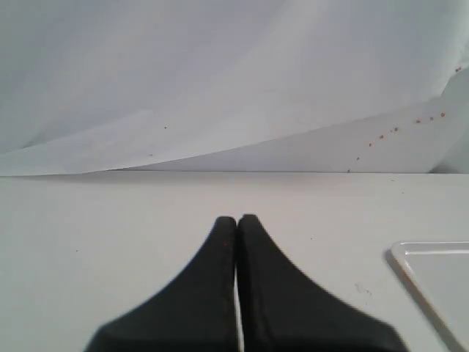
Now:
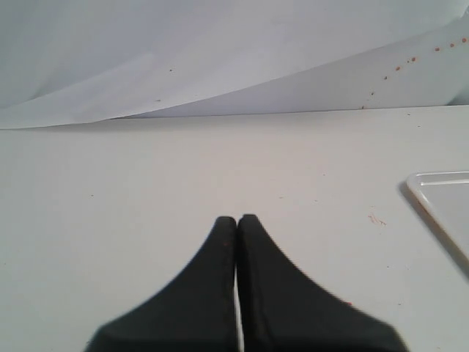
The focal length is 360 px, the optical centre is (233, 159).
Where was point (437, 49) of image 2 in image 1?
[418, 121]
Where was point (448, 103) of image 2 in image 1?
[429, 171]
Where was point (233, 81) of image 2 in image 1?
[227, 141]
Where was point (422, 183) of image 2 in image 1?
[407, 252]
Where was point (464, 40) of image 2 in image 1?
[442, 115]
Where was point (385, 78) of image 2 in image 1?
[370, 144]
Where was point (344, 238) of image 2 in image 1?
hidden
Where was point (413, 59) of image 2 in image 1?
[396, 129]
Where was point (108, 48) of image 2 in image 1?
[109, 104]
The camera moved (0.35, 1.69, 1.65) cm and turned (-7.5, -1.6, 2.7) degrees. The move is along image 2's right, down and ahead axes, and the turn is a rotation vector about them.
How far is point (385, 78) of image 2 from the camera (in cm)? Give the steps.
In image 1: (370, 144)
Lens distortion: small
With the camera's turn undone = (370, 144) rotated by (7.5, 1.6, -2.7) degrees = (382, 89)
Disparity in y = 89 - 78 = 11 px
Pixels from centre = 89 - 159 = -70 px
Depth = (focal length * move down - pixels from centre * move ahead) / disparity = (360 * 1.69 - (-70) * 1.65) / 11 = (608.4 - (-115.5)) / 11 = 723.9 / 11 = 65.8 cm
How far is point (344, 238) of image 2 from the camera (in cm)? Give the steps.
In image 1: hidden, so can't triangulate
Estimated depth ~ 38.8 cm
